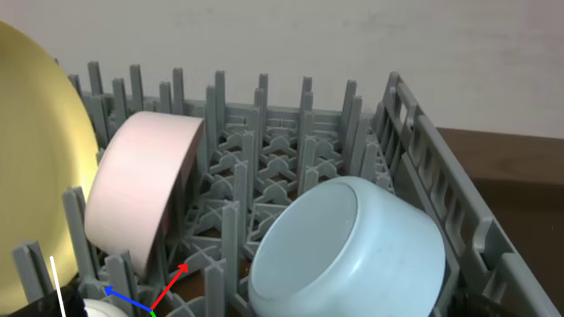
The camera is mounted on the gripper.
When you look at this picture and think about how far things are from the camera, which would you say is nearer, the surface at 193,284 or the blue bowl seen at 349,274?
The blue bowl seen at 349,274
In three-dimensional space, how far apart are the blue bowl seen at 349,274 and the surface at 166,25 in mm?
499 millimetres
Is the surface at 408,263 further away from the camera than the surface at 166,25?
No
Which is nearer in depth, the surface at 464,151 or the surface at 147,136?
The surface at 147,136
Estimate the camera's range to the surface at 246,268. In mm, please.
313 millimetres
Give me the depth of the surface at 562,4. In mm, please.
528 millimetres
